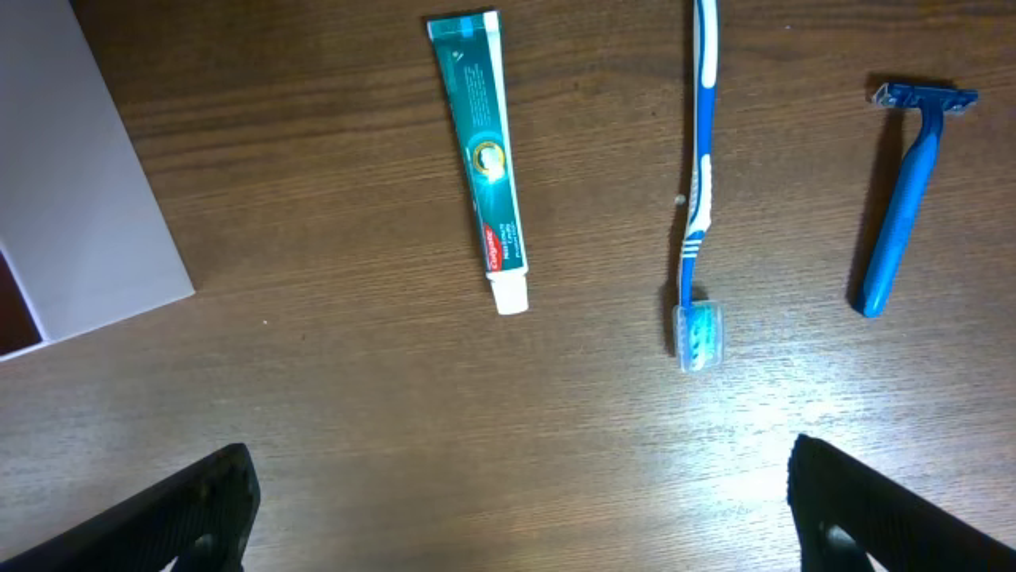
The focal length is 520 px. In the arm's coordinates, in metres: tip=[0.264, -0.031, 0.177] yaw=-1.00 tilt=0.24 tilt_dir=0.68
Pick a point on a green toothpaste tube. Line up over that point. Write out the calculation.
Green toothpaste tube: at (464, 34)
Where the gripper would land: (514, 292)
Error right in the image ≈ -0.024 m
Error up in the image ≈ 0.125 m
Image right, in the arm's axes = (cos(yaw), sin(yaw)) = (cos(-1.00), sin(-1.00)) = (0.540, -0.841)
Image up, in the arm's axes = (-sin(yaw), cos(yaw)) = (0.841, 0.540)
Move = error right × image right + error up × image up = -0.024 × (0.540, -0.841) + 0.125 × (0.841, 0.540) = (0.092, 0.088) m
Target = tip + move = (0.264, -0.031) + (0.092, 0.088) = (0.356, 0.057) m
Distance to move = √(0.092² + 0.088²) = 0.127 m
Lined up to begin with (within 0.02 m)? 0.127 ≥ 0.02, so no
